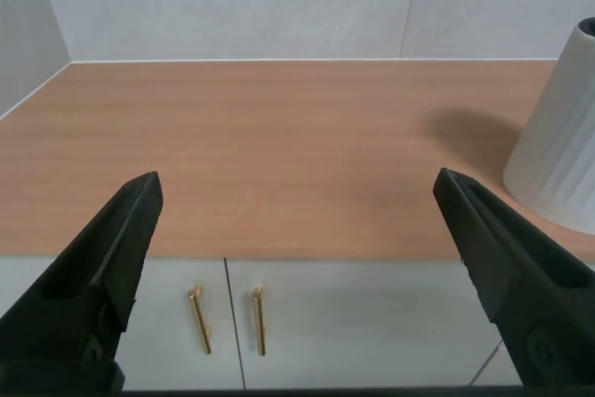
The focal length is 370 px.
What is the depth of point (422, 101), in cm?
70.2
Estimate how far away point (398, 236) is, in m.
0.42
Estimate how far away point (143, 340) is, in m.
0.56
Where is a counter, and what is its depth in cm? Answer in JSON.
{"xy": [274, 150], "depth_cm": 56.1}
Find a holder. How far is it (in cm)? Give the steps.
Location: (580, 127)
Opposite edges: (570, 36), (570, 228)
Apparent span = 228 - 36 = 192 px
True span ≈ 21.2 cm
Depth = focal length · true span / apparent span = 370 · 21.2 / 192 = 40.9 cm
